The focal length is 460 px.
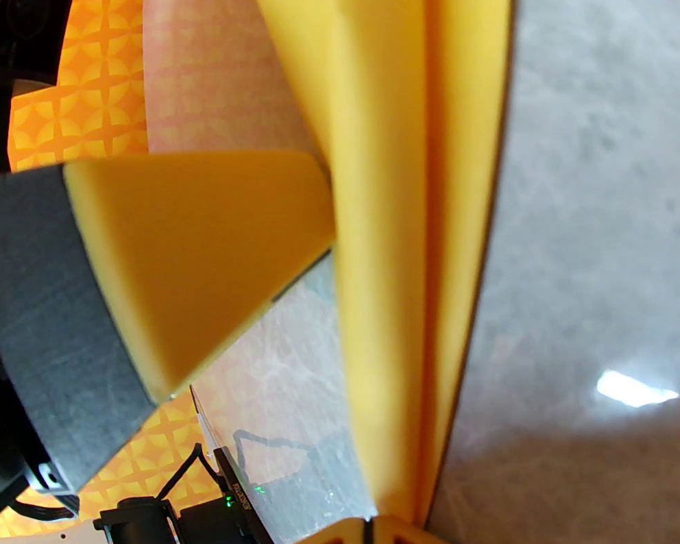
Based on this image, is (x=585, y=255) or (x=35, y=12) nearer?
(x=585, y=255)

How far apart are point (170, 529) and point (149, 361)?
38.3cm

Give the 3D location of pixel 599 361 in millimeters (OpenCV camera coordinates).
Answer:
(27, 9, 41)

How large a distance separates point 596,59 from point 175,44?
26.8cm

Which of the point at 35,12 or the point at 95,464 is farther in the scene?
the point at 35,12

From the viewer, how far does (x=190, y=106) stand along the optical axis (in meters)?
0.214

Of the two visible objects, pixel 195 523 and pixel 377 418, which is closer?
pixel 377 418

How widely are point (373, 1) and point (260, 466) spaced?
0.825 feet

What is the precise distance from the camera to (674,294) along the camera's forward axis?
32 millimetres

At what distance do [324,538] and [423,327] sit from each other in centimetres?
4.6

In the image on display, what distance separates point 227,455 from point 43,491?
0.356 meters

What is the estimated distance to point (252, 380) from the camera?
19.8cm

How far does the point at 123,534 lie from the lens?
317mm

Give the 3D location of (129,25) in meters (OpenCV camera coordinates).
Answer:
(-0.306, -0.357, 0.529)

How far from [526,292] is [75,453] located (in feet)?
0.235

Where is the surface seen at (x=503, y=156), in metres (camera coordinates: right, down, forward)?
(0.018, -0.013, 0.048)

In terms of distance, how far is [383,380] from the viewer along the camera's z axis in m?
0.069

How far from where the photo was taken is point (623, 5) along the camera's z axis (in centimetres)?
2.9

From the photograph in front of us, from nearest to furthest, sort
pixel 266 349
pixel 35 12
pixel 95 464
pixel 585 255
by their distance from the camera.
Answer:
pixel 585 255 < pixel 95 464 < pixel 35 12 < pixel 266 349

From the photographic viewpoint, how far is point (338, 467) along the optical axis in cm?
12.1

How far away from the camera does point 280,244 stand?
0.067 meters

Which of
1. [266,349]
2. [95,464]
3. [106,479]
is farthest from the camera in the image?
[106,479]

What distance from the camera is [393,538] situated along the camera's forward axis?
75 mm
